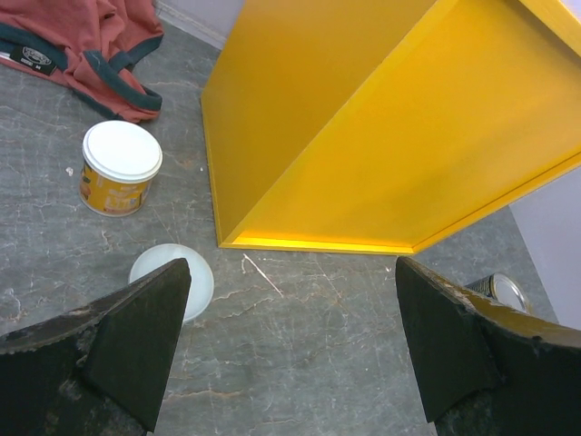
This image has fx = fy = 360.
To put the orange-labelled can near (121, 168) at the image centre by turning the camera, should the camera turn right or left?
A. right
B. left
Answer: B.
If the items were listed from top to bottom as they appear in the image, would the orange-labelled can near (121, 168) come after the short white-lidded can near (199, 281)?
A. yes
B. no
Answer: B.
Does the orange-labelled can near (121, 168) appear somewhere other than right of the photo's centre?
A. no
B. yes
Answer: B.
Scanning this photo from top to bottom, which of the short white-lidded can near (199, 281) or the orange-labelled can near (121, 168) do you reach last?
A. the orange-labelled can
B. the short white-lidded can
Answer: B.
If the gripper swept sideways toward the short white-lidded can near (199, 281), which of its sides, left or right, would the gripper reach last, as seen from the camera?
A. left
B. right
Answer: A.
